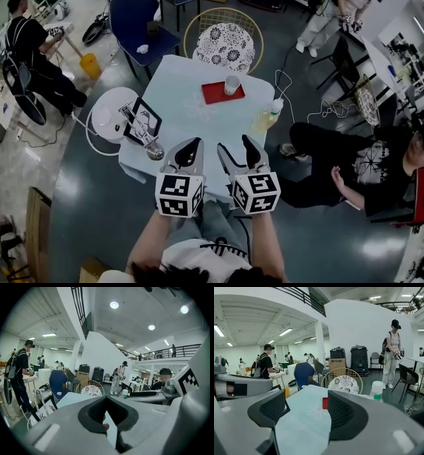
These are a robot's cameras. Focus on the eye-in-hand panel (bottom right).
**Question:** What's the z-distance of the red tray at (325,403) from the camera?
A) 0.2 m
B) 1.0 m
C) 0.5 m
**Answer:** C

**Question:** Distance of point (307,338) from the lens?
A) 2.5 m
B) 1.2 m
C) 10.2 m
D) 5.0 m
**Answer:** D

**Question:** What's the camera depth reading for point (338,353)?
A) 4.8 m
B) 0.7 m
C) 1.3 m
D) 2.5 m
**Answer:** D

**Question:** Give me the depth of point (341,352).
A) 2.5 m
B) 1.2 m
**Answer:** A

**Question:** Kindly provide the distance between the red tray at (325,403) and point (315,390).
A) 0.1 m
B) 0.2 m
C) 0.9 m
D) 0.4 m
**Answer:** B

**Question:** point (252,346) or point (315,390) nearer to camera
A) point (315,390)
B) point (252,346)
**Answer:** A

